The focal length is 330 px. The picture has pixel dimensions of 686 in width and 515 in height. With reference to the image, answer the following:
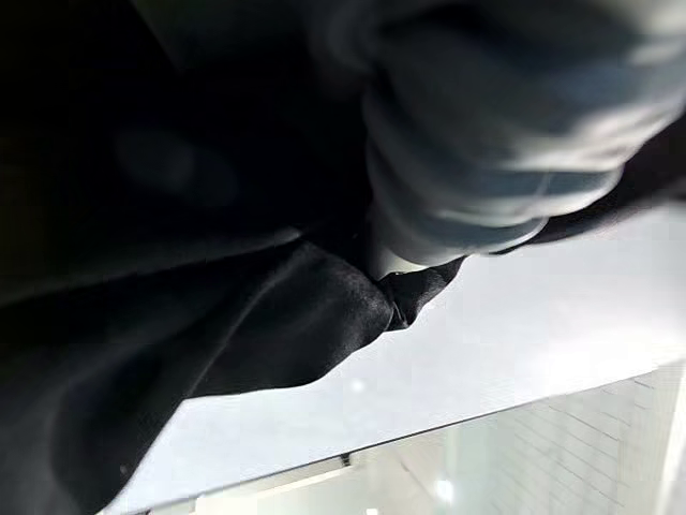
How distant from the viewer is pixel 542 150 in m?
0.06

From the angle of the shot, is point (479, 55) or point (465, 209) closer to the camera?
point (479, 55)

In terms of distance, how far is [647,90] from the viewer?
0.200 feet

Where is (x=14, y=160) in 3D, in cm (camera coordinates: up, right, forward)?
(2.6, -7.5, 7.3)

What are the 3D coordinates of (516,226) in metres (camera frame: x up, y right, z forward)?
(0.012, 0.039, 0.079)

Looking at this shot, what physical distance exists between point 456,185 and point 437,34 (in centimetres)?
2.9

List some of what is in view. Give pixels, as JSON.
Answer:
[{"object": "black cloth", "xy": [215, 321]}]

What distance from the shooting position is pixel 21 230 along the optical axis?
2.97 inches

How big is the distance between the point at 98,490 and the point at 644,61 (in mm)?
171

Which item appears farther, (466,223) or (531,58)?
(466,223)

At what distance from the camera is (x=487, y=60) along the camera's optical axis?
0.164 feet

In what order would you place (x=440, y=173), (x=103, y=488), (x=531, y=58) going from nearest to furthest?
(x=531, y=58) < (x=440, y=173) < (x=103, y=488)

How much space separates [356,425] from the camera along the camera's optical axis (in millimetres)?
618

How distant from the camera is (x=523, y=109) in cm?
5.4

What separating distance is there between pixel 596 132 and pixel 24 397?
12.6 cm

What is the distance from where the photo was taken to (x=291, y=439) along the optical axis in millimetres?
609

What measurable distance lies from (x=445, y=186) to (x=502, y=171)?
0.01 meters

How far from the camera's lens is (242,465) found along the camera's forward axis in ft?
1.94
